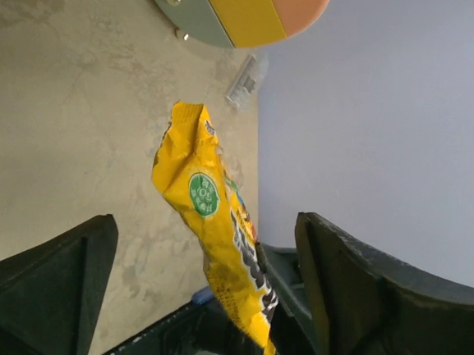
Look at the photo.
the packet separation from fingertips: 3 centimetres.
